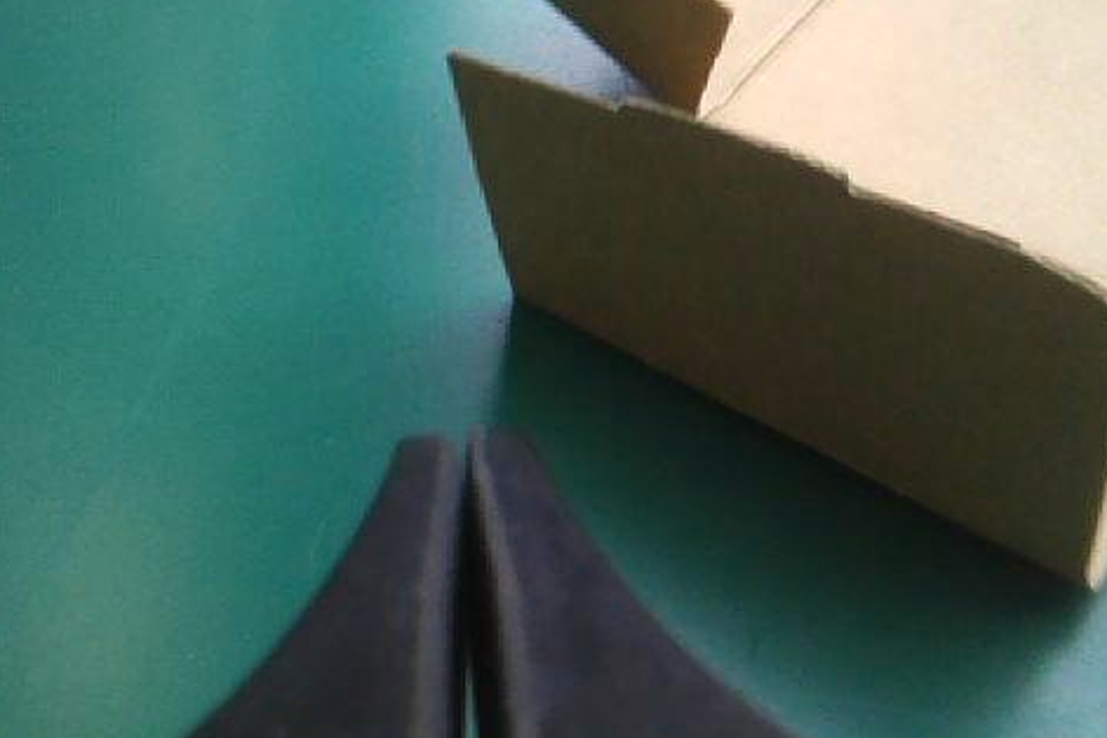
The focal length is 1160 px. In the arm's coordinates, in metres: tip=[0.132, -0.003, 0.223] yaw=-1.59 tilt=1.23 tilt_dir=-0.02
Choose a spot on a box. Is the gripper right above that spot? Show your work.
Box: pixel (816, 297)
Going straight down, the gripper lands: below the picture
Gap right in the picture ≈ 0.087 m
Gap up in the picture ≈ 0.127 m
Picture right, in the arm's axes = (cos(yaw), sin(yaw)) = (cos(-1.59), sin(-1.59)) = (-0.019, -1.000)
Picture up, in the arm's axes = (-sin(yaw), cos(yaw)) = (1.000, -0.019)
Move = gap right × picture right + gap up × picture up = 0.087 × (-0.019, -1.000) + 0.127 × (1.000, -0.019) = (0.125, -0.089) m
Goal = tip + move = (0.132, -0.003) + (0.125, -0.089) = (0.257, -0.092) m
Length of the move = √(0.125² + (-0.089)²) = 0.153 m
Lined up (within 0.02 m)? 0.153 ≥ 0.02, so no
